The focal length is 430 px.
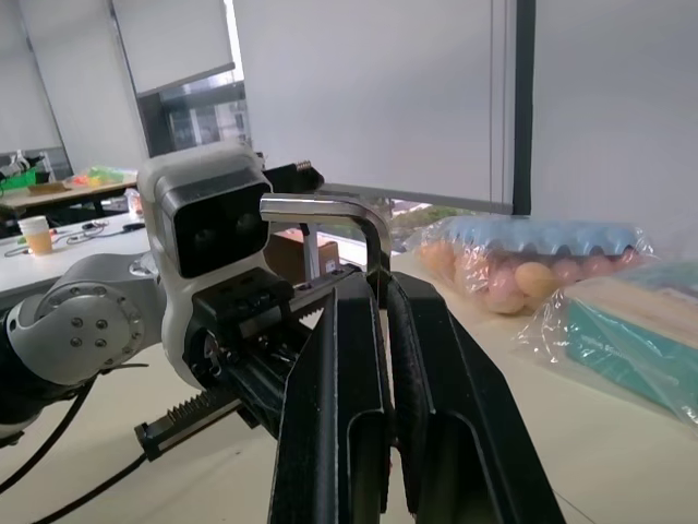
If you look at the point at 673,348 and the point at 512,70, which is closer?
the point at 673,348

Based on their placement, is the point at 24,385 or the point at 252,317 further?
the point at 24,385

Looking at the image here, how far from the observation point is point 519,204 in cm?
98.8

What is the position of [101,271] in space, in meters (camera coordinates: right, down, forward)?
(-0.132, 0.005, 0.236)

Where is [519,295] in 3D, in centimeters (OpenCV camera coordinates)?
(21.1, 4.0, 51.2)

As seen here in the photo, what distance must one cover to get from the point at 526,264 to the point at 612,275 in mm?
89

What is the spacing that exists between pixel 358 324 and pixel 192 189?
0.354 feet

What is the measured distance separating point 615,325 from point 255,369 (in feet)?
1.21

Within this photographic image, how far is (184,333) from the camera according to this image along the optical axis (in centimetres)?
17.7

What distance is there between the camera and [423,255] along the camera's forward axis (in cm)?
64.9

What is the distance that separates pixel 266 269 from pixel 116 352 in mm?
112

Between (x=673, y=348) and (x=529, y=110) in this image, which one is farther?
(x=529, y=110)

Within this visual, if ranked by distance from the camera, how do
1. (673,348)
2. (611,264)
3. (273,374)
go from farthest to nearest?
(611,264) > (673,348) > (273,374)

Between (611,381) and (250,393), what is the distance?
381mm

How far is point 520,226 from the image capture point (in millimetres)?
559

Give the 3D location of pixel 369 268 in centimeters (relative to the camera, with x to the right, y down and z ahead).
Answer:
(0.6, 0.1, 9.7)

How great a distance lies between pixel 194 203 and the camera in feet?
0.50

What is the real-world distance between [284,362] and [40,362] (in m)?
0.15

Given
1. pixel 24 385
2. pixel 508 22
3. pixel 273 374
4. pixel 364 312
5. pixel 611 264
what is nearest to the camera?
pixel 364 312

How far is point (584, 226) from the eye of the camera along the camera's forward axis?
562 mm

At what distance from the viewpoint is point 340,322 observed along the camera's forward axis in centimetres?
7.2

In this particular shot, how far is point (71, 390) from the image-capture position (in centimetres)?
24.6

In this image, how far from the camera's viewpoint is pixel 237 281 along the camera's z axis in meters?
0.18
